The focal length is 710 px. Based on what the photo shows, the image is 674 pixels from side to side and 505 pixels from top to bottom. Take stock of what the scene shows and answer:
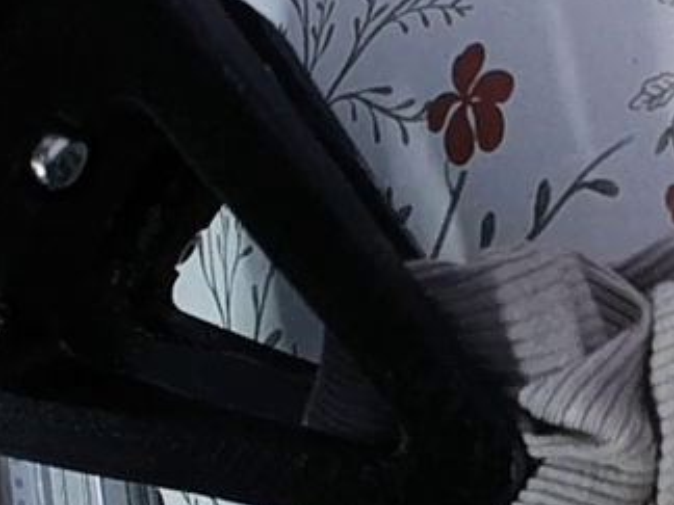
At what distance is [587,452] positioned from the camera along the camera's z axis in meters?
0.076

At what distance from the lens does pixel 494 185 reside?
111 millimetres

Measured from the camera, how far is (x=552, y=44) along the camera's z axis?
0.341ft

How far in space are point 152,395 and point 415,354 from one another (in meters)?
0.032

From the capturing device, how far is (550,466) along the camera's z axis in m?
0.078

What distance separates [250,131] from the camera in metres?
0.071

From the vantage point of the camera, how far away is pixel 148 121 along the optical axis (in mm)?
76

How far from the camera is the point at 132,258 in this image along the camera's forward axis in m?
0.097

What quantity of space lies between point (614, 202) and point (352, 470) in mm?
51

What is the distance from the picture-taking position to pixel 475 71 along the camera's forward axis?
0.379 feet

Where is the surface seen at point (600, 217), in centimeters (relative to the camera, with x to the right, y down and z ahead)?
(3.7, -0.5, 9.6)

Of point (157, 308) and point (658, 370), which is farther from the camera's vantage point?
point (157, 308)

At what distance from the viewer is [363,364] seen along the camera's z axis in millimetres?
78

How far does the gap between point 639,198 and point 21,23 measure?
8.0cm

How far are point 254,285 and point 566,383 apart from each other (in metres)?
0.096

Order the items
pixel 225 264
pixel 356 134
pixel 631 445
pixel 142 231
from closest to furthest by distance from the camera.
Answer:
pixel 631 445
pixel 142 231
pixel 356 134
pixel 225 264

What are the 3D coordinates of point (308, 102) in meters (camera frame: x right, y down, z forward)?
(-0.004, -0.021, 0.098)

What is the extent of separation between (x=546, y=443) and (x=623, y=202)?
3.6cm

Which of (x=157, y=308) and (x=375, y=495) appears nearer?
(x=375, y=495)

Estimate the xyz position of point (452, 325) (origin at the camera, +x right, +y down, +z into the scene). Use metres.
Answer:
(0.014, 0.009, 0.083)

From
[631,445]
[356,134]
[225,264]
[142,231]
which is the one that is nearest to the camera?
[631,445]

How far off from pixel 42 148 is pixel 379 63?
0.079 m
